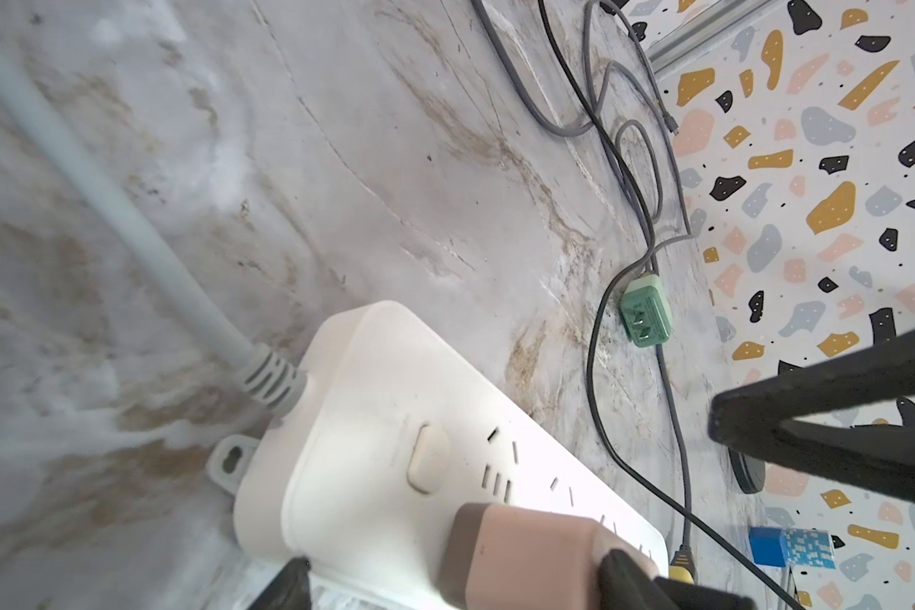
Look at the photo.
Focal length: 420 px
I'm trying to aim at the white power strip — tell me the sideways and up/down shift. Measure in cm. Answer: left: 2.8, up: 1.4
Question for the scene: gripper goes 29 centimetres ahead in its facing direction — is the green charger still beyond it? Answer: nope
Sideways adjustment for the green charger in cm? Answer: right: 14.4
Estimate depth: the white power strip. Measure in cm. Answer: 9.5
